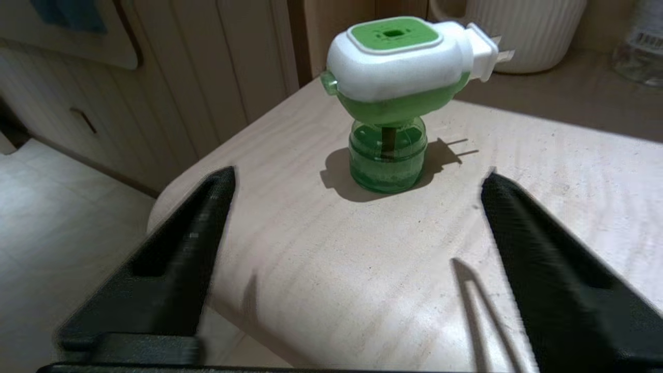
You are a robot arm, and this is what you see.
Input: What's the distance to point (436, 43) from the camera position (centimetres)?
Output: 14.9
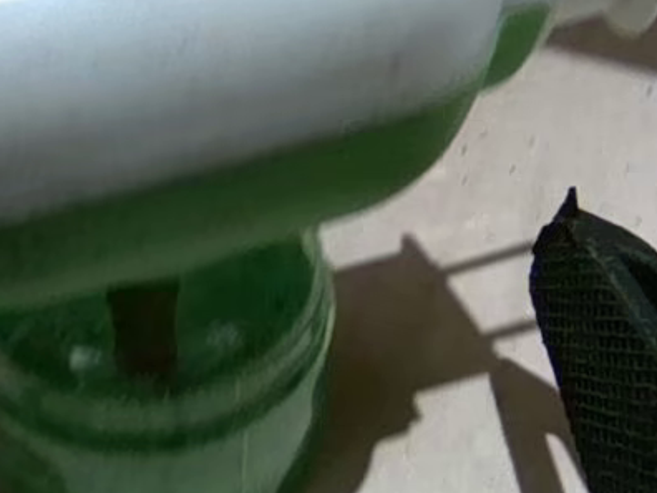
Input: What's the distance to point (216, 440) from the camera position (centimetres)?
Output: 11.3
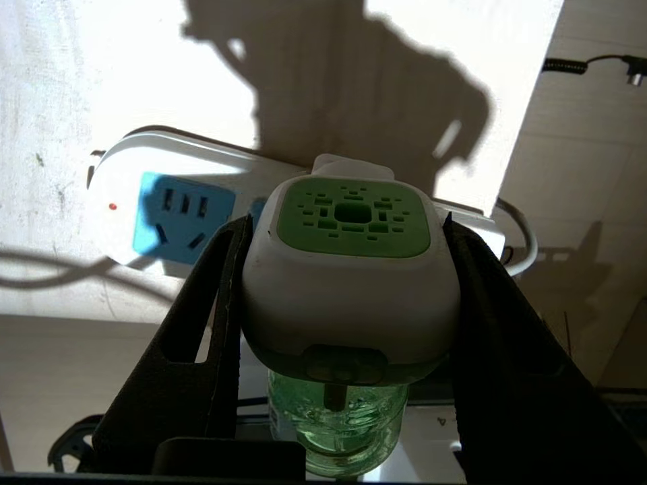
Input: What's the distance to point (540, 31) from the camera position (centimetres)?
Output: 18.8
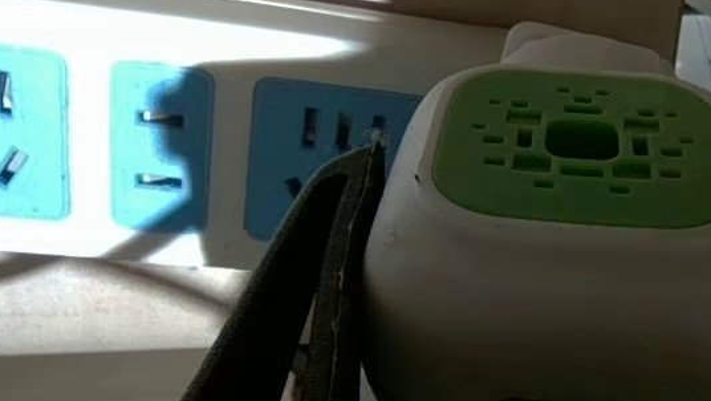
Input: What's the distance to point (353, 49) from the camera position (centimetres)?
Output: 17.4
